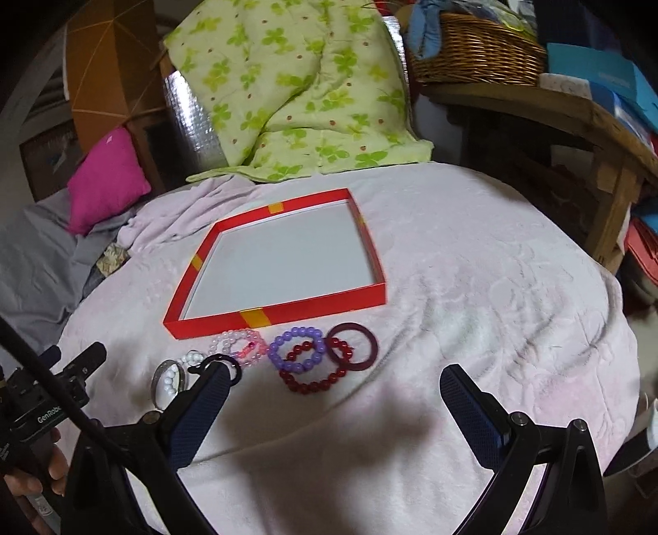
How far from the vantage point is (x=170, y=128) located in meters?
0.800

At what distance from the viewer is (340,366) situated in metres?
0.217

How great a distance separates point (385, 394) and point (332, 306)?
103 millimetres

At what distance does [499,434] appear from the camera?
5.6 centimetres

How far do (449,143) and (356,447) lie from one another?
3.803ft

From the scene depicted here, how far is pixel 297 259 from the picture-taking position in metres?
0.343

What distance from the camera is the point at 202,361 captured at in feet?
0.779

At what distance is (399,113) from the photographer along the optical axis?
73.3 centimetres

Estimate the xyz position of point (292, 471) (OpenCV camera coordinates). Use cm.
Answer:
(-3.1, 13.7, 15.5)

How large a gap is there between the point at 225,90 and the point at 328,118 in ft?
1.460

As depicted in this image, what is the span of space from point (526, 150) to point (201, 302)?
1.044 metres

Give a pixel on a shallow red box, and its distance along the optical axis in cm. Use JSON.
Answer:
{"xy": [288, 314], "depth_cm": 25.7}

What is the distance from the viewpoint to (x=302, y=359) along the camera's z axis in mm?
230

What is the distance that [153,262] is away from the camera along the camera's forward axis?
47.7cm

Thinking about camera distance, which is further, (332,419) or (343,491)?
(332,419)

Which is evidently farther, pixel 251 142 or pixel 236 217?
pixel 251 142

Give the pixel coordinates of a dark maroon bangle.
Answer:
(354, 348)

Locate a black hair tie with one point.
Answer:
(238,374)

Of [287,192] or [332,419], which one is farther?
[287,192]

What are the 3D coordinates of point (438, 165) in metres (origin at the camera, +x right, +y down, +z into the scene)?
(0.291, -0.346, 0.598)
